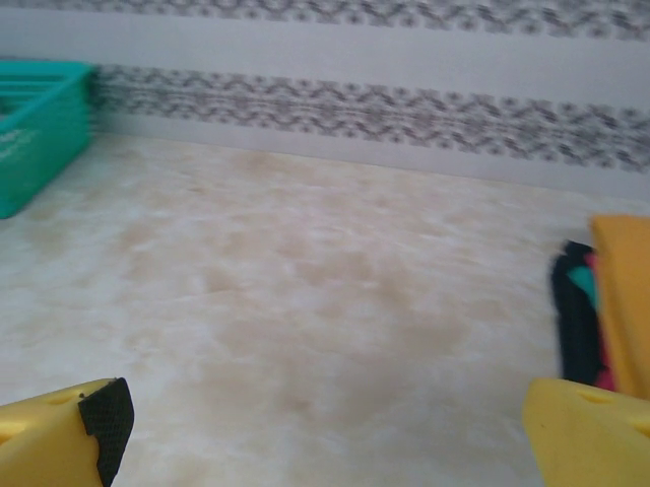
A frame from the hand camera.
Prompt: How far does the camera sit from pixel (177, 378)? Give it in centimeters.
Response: 30.3 cm

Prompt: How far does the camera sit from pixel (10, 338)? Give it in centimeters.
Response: 33.3 cm

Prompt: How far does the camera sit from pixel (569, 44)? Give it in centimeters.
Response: 38.9 cm

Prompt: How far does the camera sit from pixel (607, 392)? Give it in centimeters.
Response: 8.1 cm

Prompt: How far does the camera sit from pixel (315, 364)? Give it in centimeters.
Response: 31.1 cm

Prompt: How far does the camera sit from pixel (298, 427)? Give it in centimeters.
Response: 27.4 cm

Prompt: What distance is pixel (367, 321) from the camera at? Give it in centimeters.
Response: 34.1 cm

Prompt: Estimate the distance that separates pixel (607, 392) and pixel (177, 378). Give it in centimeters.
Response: 28.9 cm

